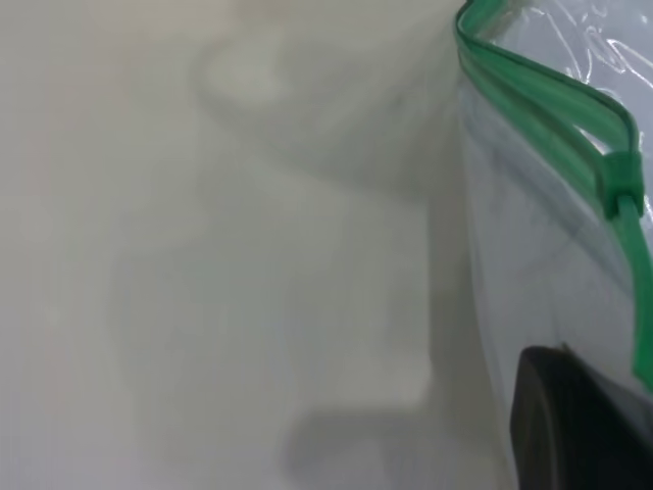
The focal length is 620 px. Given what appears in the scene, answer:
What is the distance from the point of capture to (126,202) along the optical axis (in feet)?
0.894

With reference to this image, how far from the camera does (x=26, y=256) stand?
0.881ft

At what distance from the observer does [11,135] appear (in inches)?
11.29

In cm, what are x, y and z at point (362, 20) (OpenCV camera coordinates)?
(1.3, -10.7, 29.1)

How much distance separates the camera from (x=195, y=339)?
0.252m

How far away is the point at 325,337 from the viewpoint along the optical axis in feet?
0.813

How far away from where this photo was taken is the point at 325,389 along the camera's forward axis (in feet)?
0.797

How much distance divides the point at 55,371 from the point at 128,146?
101mm

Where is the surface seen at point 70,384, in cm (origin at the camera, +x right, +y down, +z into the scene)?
(-10.5, 5.3, 25.2)

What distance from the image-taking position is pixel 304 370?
245 millimetres

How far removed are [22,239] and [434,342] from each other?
0.180 m

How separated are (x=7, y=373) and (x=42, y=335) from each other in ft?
0.064

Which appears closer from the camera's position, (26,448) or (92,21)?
(26,448)

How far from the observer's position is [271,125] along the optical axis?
0.278 m

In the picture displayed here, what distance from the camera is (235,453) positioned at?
0.778 feet

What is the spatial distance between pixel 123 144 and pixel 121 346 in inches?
3.58

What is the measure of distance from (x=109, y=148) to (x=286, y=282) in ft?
0.337

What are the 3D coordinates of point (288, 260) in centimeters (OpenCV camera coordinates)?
(-1.9, 0.3, 25.8)

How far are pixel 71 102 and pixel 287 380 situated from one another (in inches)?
6.42
